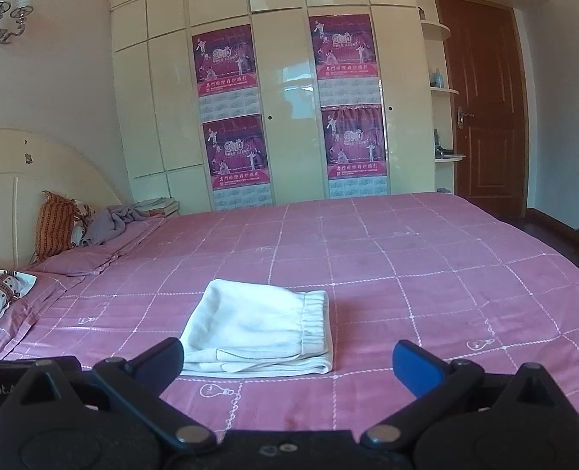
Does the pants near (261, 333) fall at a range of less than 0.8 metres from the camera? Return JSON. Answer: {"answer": true}
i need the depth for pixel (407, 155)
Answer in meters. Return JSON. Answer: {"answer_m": 2.07}
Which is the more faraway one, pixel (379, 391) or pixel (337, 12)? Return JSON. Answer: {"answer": "pixel (337, 12)"}
